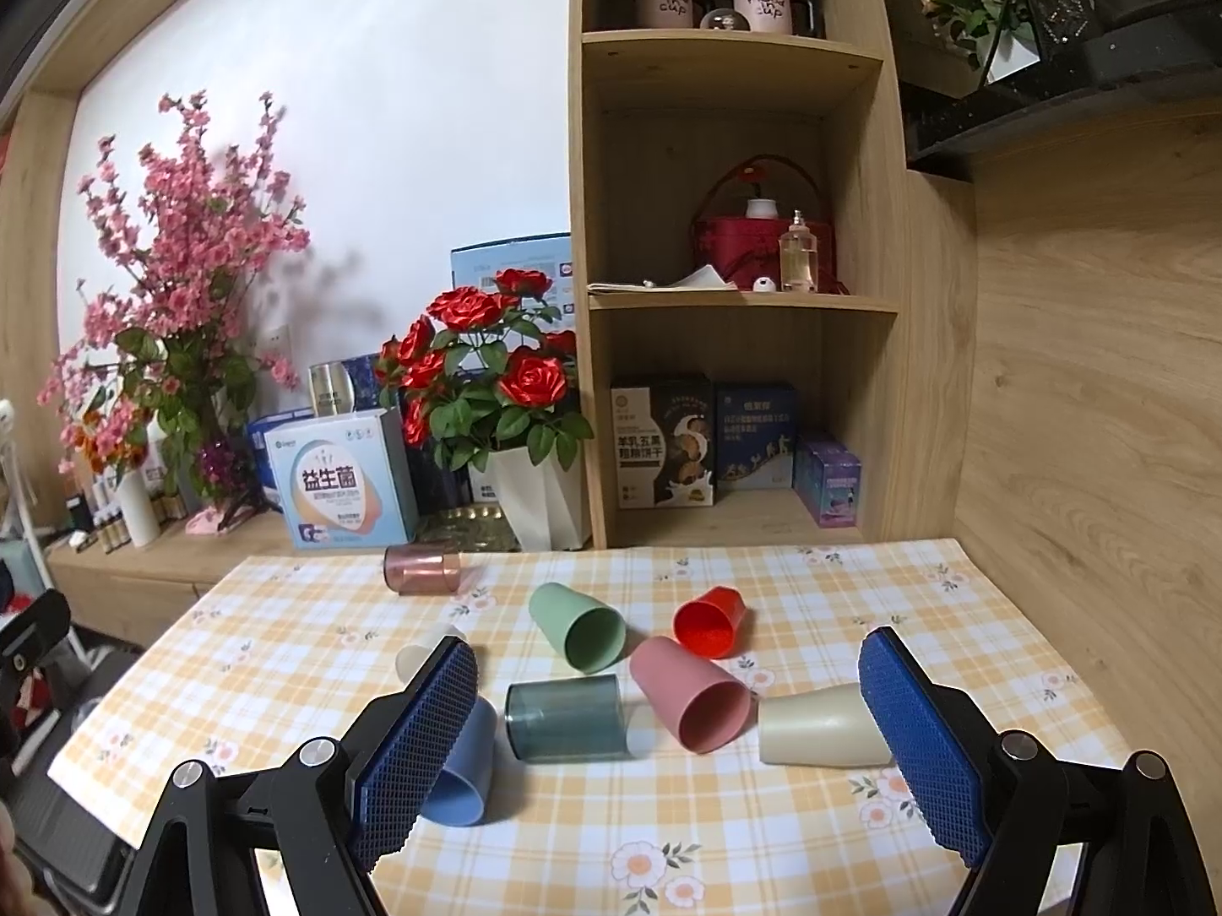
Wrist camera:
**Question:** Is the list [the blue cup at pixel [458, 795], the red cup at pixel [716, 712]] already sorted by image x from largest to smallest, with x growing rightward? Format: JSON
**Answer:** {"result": "no"}

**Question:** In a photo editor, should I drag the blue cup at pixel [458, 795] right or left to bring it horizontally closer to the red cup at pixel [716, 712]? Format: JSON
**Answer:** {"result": "right"}

